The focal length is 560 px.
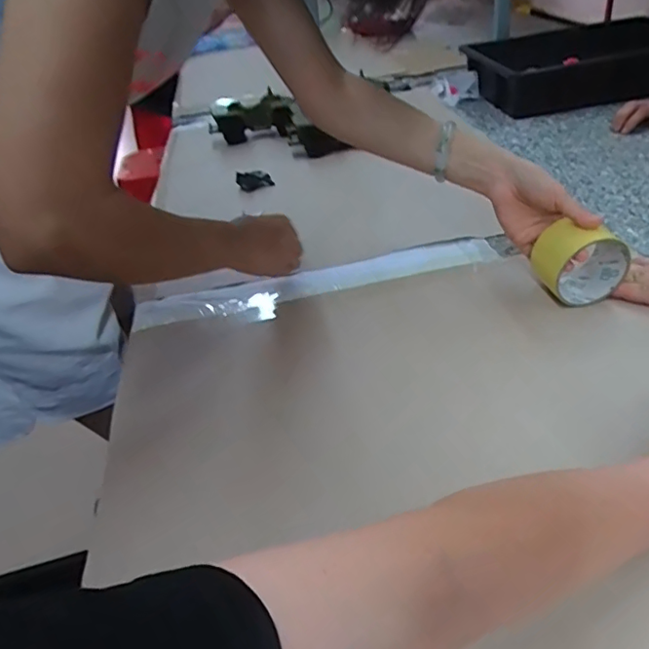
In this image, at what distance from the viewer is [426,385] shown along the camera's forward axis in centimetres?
56.8

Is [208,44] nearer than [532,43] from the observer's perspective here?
No

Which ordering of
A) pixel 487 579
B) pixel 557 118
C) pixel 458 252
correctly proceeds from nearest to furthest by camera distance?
pixel 487 579 < pixel 458 252 < pixel 557 118

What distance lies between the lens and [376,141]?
25.95 inches

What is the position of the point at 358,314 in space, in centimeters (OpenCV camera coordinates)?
(3.7, -1.1, 60.9)

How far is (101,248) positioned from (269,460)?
265 millimetres

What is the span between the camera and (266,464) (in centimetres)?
55.3

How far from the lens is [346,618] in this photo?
219mm

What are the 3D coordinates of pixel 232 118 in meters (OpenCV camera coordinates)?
(-0.186, -0.416, 1.127)

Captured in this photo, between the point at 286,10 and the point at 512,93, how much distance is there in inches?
25.48

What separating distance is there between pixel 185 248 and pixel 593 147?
0.79 meters

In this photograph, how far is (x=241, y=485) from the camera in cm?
54.6

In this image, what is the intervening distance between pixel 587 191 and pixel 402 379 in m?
0.47

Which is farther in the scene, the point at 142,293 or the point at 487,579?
the point at 142,293

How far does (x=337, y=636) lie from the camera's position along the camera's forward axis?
0.21 m

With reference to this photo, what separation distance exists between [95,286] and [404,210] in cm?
47.1

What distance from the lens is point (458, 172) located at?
0.63 meters

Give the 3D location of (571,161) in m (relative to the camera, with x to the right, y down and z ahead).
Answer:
(0.405, -0.267, 0.915)

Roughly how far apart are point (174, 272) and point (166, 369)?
0.14m

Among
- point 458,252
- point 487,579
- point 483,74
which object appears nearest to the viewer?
point 487,579

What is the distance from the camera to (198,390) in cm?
57.1

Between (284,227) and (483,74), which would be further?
(483,74)

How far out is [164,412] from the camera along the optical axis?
0.56 m
